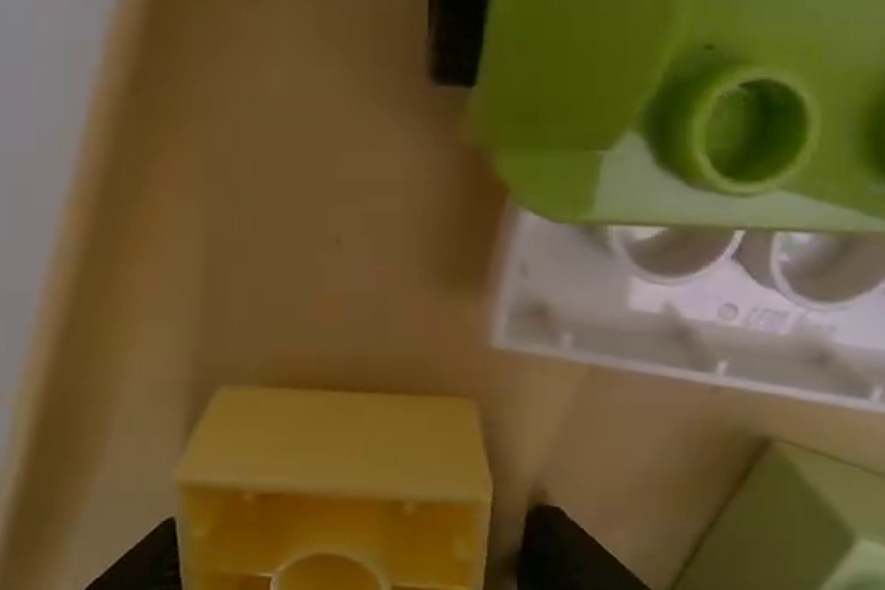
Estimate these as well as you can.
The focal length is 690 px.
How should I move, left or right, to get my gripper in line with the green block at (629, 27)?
right
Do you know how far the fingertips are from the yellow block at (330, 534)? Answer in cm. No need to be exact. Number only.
2
